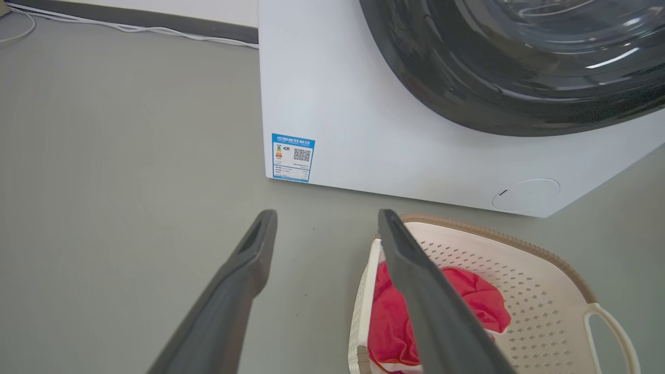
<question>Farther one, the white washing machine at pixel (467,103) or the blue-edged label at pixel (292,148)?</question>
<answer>It would be the blue-edged label.</answer>
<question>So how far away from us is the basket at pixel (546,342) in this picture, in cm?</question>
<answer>Somewhere near 31.9 centimeters.</answer>
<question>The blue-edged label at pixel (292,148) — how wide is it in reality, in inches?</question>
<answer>roughly 2.5 inches</answer>
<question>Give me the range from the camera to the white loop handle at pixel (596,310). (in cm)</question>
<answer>Around 27.8 centimeters.</answer>
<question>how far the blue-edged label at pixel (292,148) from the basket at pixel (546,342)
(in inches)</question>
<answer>That's roughly 17.4 inches.</answer>
